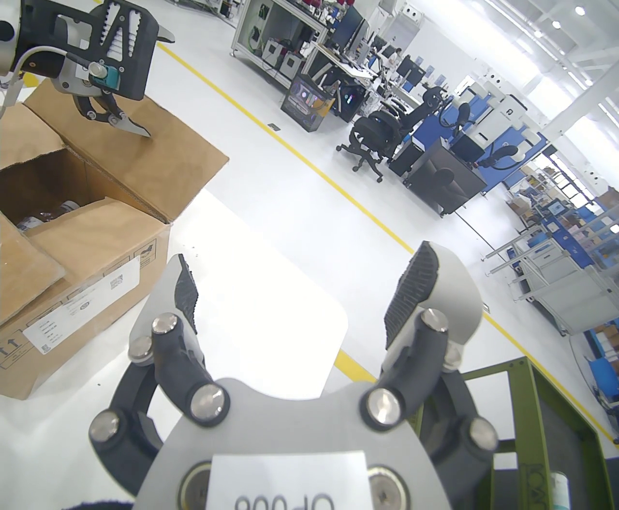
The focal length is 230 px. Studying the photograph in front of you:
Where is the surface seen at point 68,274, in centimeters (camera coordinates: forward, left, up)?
(22.1, 22.4, -2.4)

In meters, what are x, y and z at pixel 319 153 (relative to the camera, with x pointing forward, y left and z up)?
(2.502, -0.243, 1.045)

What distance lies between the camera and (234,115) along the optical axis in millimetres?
2126

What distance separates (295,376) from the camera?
42.9 centimetres

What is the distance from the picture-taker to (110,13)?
0.184 m

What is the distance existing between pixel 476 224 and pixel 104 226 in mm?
4636

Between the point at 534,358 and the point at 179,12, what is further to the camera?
the point at 179,12

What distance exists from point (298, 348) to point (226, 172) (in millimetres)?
1454

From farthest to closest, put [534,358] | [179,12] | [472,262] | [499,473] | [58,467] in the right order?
1. [179,12]
2. [472,262]
3. [534,358]
4. [499,473]
5. [58,467]

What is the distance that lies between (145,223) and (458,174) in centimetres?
350.7

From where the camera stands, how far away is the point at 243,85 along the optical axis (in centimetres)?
262.2

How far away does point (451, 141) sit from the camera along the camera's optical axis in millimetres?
2971

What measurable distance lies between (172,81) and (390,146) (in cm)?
228.6

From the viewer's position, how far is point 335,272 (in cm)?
155.9

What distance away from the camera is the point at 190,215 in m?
0.528

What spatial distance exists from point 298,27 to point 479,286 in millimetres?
4013

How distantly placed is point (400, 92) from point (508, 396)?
4.988 metres

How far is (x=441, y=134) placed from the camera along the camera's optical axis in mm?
3335

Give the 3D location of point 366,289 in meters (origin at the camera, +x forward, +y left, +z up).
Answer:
(1.608, -0.481, -0.282)

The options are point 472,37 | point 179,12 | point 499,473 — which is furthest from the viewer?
point 472,37

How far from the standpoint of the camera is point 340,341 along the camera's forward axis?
518 millimetres

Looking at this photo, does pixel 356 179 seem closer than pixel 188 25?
Yes

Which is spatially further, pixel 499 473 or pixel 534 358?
pixel 534 358
